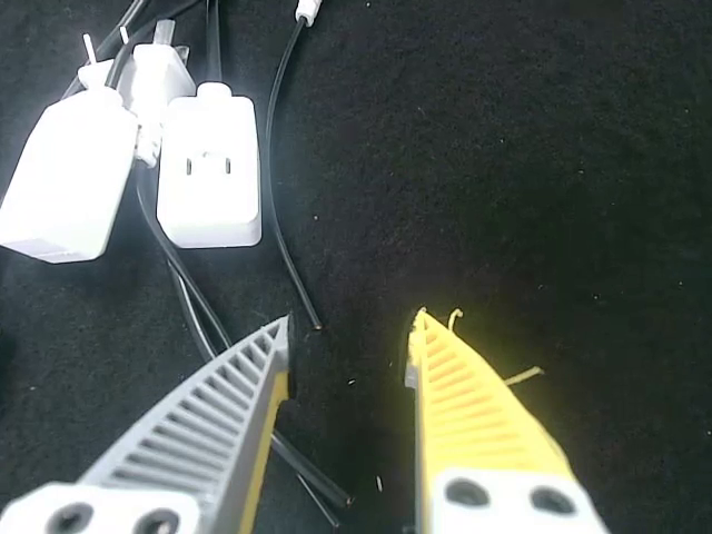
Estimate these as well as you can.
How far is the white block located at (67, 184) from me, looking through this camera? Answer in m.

roughly 0.150m

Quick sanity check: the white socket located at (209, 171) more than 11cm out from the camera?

yes

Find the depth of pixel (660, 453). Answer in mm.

roughly 161mm

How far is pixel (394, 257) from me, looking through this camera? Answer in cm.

roughly 18.0cm

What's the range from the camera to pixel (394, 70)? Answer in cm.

roughly 21.4cm

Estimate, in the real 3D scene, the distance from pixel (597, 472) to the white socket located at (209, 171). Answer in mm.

roughly 153mm

